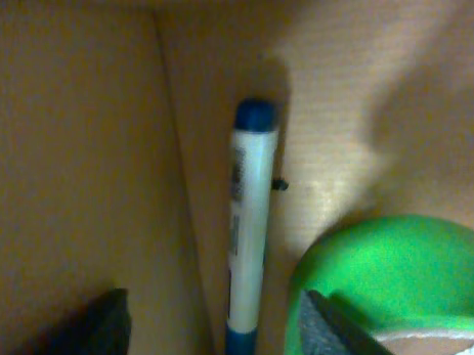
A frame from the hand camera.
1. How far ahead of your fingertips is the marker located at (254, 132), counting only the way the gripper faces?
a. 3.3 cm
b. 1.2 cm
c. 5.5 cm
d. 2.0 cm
a.
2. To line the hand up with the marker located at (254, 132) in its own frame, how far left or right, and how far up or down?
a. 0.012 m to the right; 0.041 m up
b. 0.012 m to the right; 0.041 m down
a.
